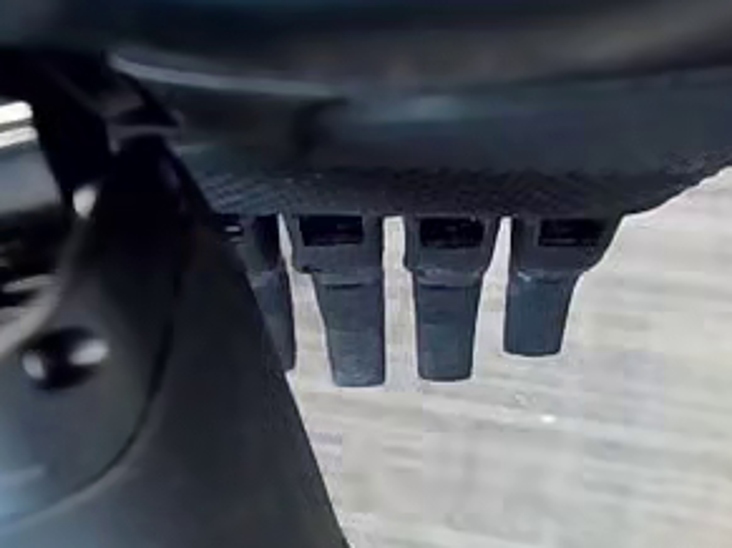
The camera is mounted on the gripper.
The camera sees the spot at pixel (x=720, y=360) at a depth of 0.622 meters.
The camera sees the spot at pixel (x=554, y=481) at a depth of 0.610 meters.
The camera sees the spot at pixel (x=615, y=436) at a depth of 0.614 meters.
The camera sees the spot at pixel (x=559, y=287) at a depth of 0.154 meters.
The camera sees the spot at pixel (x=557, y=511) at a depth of 0.601 meters.
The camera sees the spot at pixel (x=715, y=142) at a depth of 0.068 meters.
